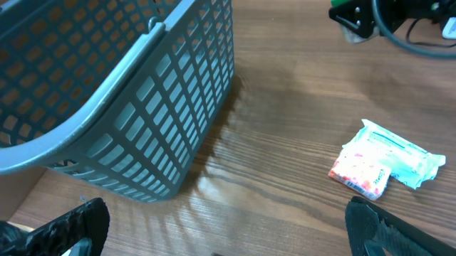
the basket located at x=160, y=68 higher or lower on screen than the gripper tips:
higher
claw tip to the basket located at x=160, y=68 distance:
19.6 centimeters
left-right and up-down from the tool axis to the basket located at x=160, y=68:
7.3 centimeters to the left and 2.1 centimeters up
